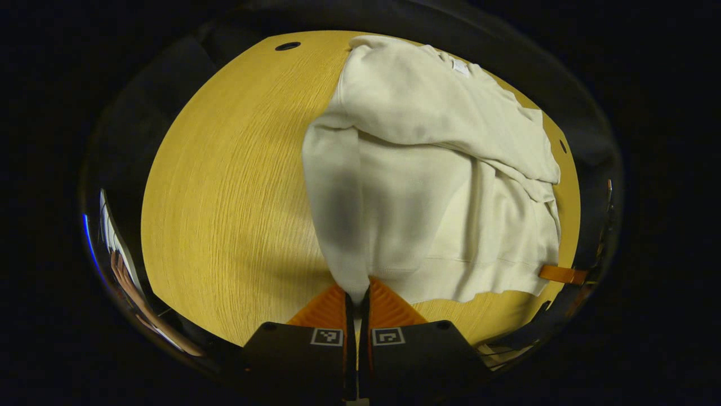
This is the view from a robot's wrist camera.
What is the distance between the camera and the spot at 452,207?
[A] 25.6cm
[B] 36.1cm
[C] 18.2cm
[C] 18.2cm
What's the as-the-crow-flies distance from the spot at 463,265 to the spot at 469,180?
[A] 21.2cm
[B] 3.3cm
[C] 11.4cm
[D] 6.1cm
[C] 11.4cm
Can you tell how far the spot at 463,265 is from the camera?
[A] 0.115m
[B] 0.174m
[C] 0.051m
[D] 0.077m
[B] 0.174m
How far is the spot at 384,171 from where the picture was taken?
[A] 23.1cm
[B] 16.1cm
[B] 16.1cm
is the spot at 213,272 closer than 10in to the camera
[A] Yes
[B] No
[A] Yes
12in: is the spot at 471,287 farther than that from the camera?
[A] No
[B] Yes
[A] No
